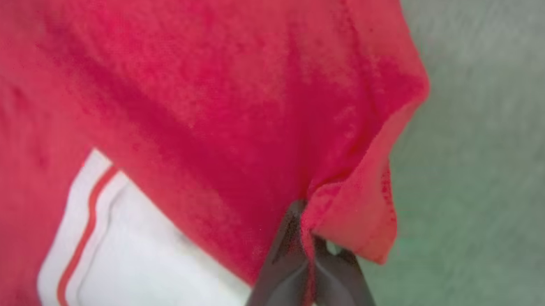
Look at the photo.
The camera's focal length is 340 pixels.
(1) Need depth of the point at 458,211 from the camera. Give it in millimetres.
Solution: 115
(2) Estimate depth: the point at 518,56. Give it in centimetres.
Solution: 10.7
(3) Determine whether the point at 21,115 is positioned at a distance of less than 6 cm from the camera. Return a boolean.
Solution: false
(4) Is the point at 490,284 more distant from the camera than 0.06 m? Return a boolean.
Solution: true
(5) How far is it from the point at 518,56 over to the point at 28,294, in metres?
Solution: 0.216
